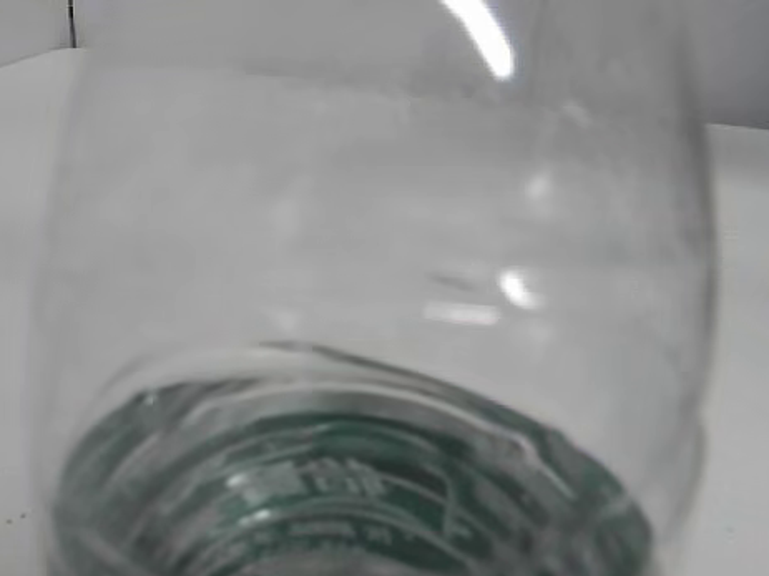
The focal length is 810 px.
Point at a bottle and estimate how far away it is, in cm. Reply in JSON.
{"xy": [376, 291], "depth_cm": 33.5}
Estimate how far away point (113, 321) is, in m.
0.299
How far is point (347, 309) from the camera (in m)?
0.320
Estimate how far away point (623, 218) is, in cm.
41.9
